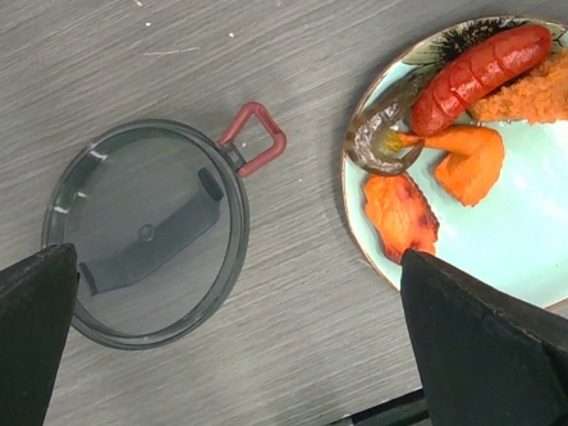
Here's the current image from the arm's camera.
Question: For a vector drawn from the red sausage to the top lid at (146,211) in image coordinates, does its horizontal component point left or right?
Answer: left

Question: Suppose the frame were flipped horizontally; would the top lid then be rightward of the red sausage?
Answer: yes

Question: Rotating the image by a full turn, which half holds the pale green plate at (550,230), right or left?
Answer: right

